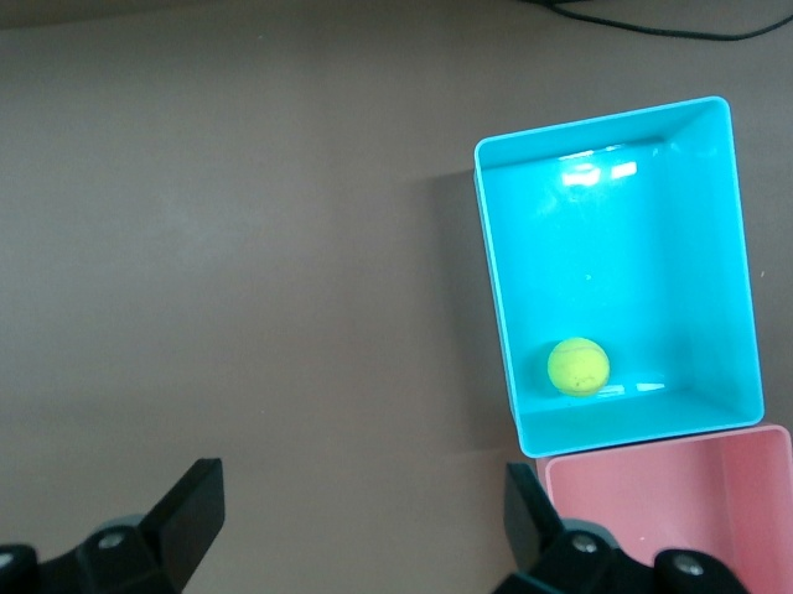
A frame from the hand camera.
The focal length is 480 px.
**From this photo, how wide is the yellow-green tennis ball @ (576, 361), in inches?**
2.5

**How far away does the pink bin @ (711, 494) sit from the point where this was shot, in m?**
0.564

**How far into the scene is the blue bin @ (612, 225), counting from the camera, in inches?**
22.0

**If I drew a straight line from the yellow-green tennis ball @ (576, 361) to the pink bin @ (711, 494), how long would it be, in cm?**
25.2

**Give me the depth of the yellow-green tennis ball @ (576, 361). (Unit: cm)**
51.1

